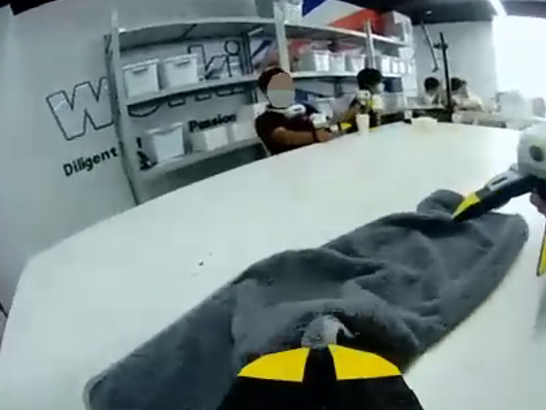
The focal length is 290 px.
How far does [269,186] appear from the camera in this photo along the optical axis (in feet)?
2.74

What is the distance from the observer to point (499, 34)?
3444 mm

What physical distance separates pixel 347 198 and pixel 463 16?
6.16 meters

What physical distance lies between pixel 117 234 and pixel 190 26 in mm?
2037

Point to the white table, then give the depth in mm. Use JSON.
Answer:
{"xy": [285, 190], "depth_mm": 777}

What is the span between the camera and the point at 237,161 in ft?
9.70

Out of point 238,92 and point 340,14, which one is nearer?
point 238,92

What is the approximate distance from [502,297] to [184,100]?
2873 mm

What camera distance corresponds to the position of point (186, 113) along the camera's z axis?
265.2 centimetres

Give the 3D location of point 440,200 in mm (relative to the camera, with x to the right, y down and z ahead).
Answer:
(293, -11, 441)

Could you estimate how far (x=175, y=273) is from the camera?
1.530 feet

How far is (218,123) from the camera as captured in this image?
288.7cm

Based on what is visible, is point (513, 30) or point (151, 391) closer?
point (151, 391)

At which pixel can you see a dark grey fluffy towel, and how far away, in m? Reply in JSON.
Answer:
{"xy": [379, 277], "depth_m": 0.321}

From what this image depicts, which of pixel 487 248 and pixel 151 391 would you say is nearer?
pixel 151 391

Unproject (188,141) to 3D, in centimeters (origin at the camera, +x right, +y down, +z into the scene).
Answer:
(-84.1, -62.3, 269.2)

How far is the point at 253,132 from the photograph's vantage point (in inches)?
99.26

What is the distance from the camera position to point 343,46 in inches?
147.48

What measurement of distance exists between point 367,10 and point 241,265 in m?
5.44
